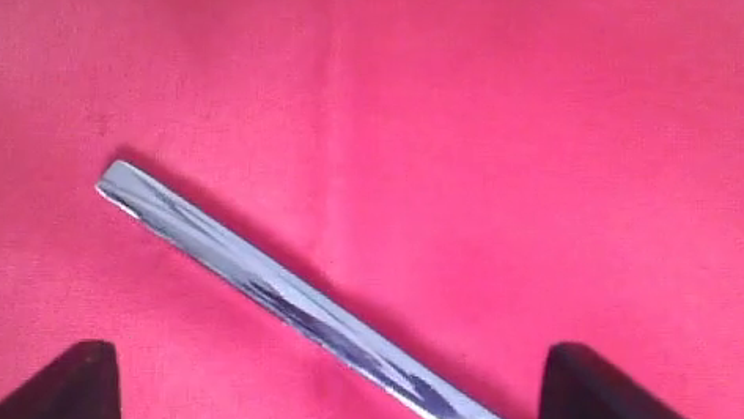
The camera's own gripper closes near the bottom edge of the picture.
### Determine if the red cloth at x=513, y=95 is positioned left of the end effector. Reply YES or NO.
NO.

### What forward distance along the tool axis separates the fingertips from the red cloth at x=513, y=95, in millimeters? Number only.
89

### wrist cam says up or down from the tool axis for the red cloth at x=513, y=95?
up

